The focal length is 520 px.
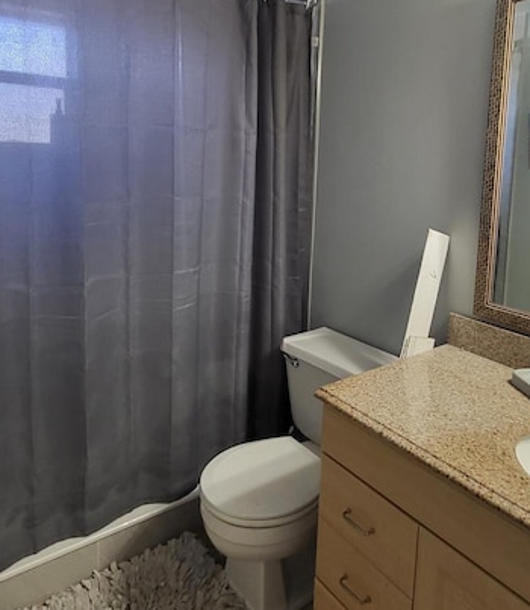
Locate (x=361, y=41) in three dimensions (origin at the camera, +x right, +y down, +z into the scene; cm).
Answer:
(34, -91, 179)

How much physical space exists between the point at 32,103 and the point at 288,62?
0.91 meters

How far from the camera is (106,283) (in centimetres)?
168

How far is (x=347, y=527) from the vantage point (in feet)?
4.09

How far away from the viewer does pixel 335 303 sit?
204cm

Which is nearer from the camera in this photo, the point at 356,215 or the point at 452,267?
the point at 452,267

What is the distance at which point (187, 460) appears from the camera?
198 centimetres

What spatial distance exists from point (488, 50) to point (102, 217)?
1.22 meters

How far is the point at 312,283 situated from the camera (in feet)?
7.01

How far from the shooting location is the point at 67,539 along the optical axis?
1782mm

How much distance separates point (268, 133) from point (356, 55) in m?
0.41

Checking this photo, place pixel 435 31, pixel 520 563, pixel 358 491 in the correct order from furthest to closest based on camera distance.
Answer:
1. pixel 435 31
2. pixel 358 491
3. pixel 520 563

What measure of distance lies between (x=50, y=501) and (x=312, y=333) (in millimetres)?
1065

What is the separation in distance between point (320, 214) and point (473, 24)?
0.83 metres

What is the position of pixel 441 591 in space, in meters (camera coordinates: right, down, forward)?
(0.34, 0.55, 1.01)

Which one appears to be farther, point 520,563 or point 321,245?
point 321,245

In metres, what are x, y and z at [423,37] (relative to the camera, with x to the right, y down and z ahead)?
(0.49, -0.82, 1.58)

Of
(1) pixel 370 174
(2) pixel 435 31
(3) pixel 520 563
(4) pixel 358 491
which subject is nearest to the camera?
(3) pixel 520 563

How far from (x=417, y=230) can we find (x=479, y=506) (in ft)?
3.21

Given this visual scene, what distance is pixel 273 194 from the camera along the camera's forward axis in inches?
76.4

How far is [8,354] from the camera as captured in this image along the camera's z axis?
1.57m

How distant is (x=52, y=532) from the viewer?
1746mm
